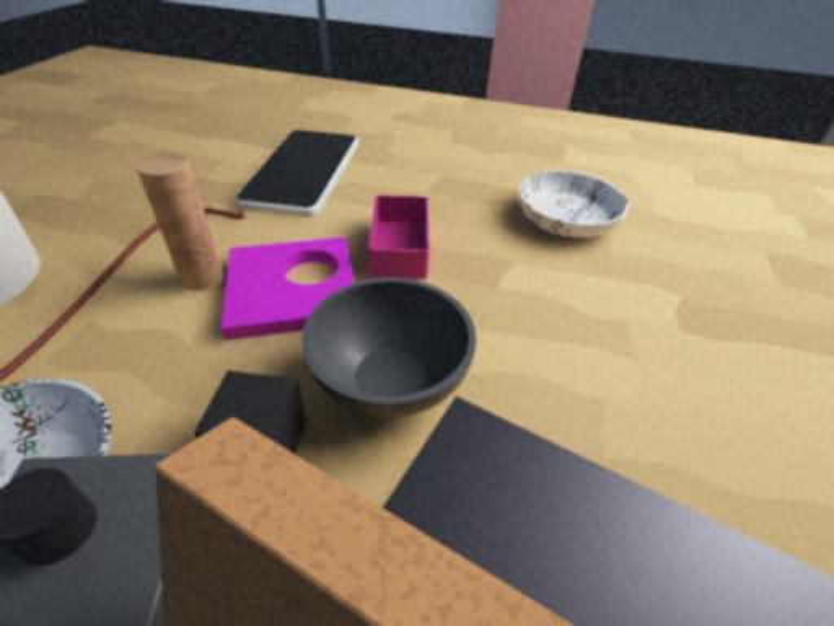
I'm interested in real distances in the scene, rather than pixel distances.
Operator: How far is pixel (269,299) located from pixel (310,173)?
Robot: 0.166 m.
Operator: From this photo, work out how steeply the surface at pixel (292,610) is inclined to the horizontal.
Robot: 71°.
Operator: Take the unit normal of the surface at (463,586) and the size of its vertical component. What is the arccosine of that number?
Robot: 19°.
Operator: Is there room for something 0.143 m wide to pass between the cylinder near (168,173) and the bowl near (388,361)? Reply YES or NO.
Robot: NO.
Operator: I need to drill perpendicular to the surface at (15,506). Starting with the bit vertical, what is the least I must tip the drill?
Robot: 0°.
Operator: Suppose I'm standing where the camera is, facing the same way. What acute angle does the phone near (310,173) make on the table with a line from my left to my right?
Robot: 81°.
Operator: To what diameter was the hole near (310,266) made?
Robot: 0.037 m.
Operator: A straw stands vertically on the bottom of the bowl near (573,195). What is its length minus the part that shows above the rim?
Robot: 0.016 m.
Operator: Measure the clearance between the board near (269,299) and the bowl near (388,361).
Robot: 0.013 m.
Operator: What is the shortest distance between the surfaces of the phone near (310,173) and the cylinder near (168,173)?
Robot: 0.072 m.
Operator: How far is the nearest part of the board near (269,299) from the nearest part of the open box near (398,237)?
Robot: 0.013 m.
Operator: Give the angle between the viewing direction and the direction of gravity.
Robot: 47°.
